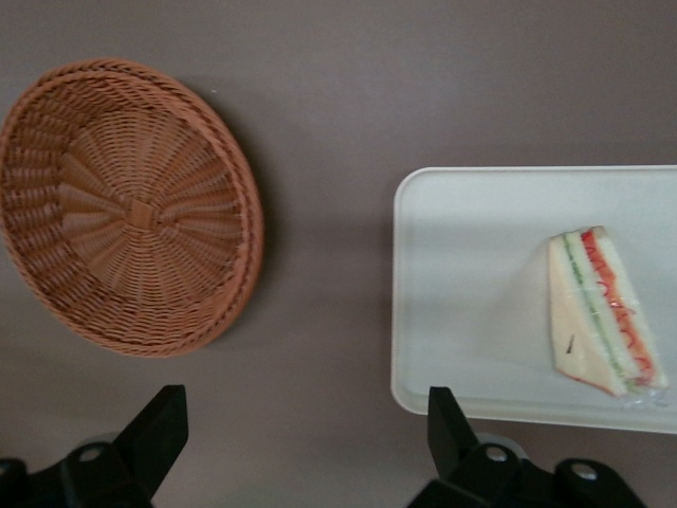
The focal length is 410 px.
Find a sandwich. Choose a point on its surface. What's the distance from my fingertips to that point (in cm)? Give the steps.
Where the fingertips would meet: pixel (310, 391), depth ≈ 16.3 cm
Sandwich: pixel (603, 339), depth ≈ 33.2 cm
Forward = object depth - fingertip depth = 33.2 - 16.3 = 16.9 cm
Right of the fingertips ≈ 22.5 cm
Down from the fingertips ≈ 1.2 cm
Straight-line distance = sqrt(forward^2 + right^2 + down^2) = sqrt(16.9^2 + 22.5^2 + 1.2^2) = 28.2 cm
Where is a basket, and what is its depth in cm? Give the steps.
Location: (132, 217)
Edges: (131, 62), (131, 354)
Size in the image = 354 - 62 = 292 px
Actual size ≈ 28.8 cm
Distance from the camera = focal length * actual size / size in the image = 410 * 28.8 / 292 = 40.4 cm
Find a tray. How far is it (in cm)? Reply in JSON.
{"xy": [473, 227], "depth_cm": 39.8}
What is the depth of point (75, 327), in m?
0.443
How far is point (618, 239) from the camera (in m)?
0.379
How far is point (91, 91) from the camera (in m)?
0.385
